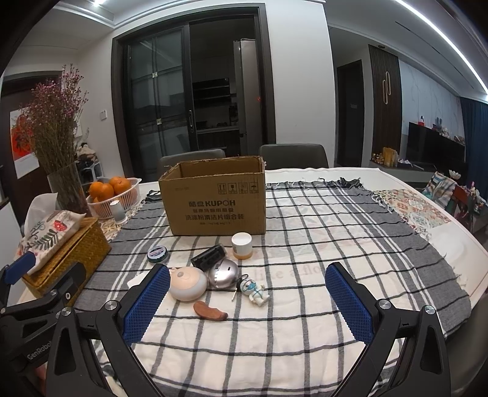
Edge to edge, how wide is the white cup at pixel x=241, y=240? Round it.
Probably around 4 cm.
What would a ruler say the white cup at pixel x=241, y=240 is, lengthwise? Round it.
About 5 cm.
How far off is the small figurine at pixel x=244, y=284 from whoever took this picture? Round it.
It's about 28 cm away.
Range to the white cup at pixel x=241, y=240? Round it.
About 36 cm from the camera.
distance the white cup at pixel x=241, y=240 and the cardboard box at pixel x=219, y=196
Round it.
About 10 cm.
